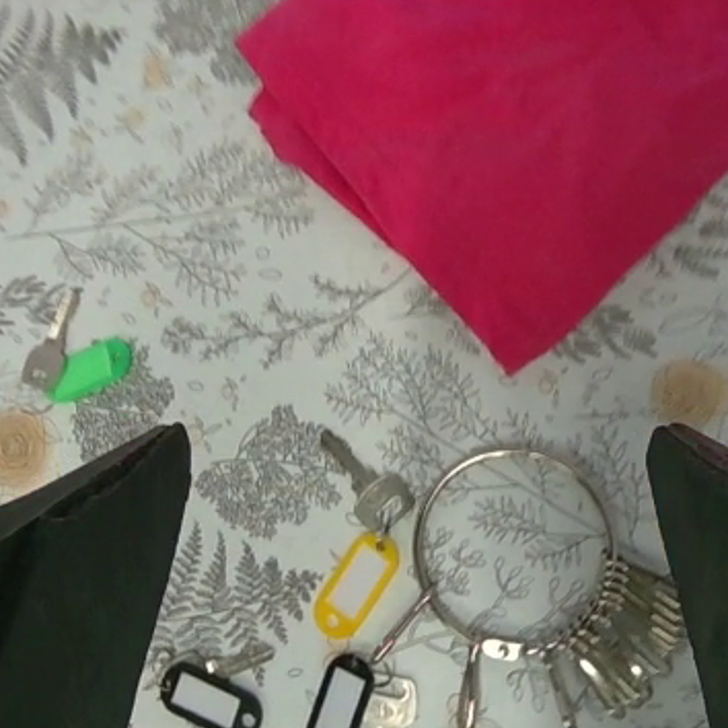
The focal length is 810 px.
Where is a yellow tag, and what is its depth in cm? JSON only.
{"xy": [369, 566], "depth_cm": 34.2}
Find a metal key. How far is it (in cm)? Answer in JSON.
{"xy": [44, 362], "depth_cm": 39.5}
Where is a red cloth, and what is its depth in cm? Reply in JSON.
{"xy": [521, 73], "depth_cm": 34.3}
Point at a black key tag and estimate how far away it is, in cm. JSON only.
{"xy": [346, 685], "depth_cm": 33.5}
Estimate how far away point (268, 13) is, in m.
0.379
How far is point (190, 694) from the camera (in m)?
0.348
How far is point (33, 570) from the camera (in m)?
0.090
